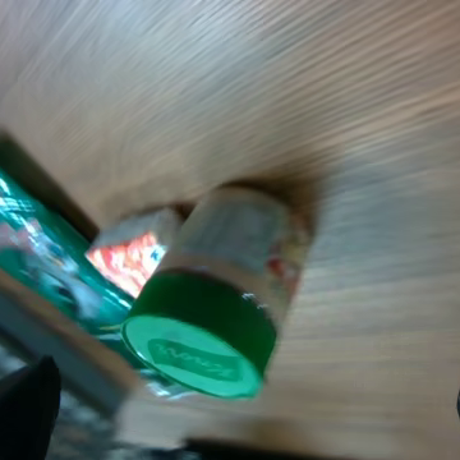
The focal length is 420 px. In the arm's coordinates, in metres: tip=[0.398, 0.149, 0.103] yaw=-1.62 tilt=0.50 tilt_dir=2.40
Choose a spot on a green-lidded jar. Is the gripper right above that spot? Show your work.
Green-lidded jar: pixel (207, 313)
Going straight down, the gripper lands at: (350, 126)
Gap right in the picture ≈ -0.034 m
Gap up in the picture ≈ -0.045 m
Picture right, in the arm's axes = (cos(yaw), sin(yaw)) = (cos(-1.62), sin(-1.62)) = (-0.049, -0.999)
Picture up, in the arm's axes = (-sin(yaw), cos(yaw)) = (0.999, -0.049)
Move = gap right × picture right + gap up × picture up = -0.034 × (-0.049, -0.999) + (-0.045) × (0.999, -0.049) = (-0.043, 0.036) m
Target = tip + move = (0.398, 0.149) + (-0.043, 0.036) = (0.355, 0.185) m
Distance to move = √((-0.043)² + 0.036²) = 0.056 m
Lined up (within 0.02 m)? 0.056 ≥ 0.02, so no
